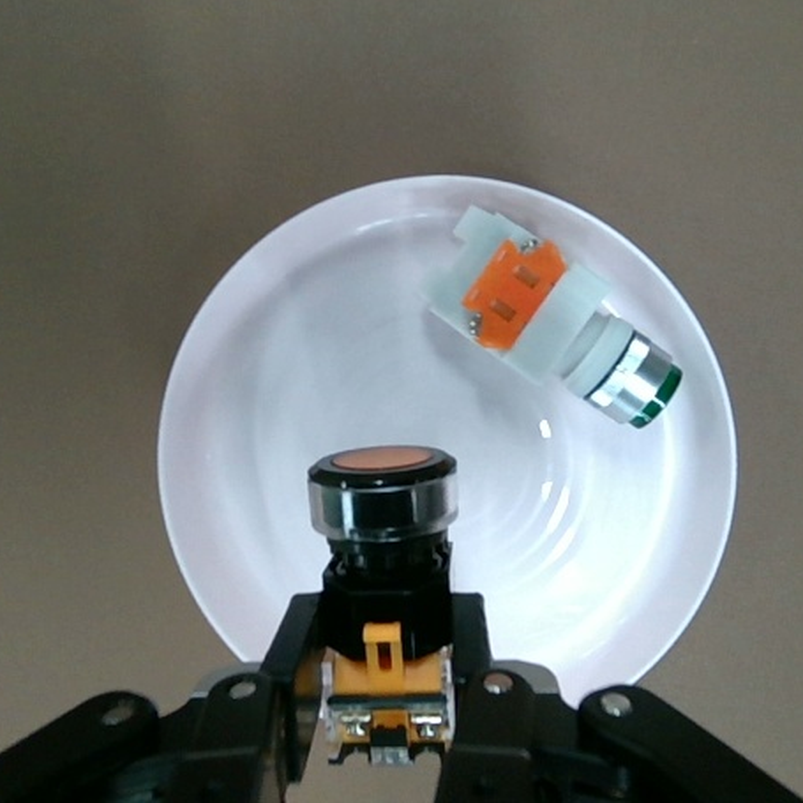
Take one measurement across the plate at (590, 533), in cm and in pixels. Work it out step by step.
Physical span ≈ 18.4 cm
Edges: (166, 392), (735, 467)
Span in the image = √((735 - 166)² + (467 - 392)²) = 574 px
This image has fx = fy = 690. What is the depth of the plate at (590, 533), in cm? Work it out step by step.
Depth = focal length × physical span / span in the image = 690 × 18.4 / 574 = 22.1 cm
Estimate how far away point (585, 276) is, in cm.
20.0
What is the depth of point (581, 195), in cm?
22.7
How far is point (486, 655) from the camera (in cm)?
13.0
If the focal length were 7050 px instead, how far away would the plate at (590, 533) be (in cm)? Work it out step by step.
Depth = focal length × physical span / span in the image = 7050 × 18.4 / 574 = 226.0 cm
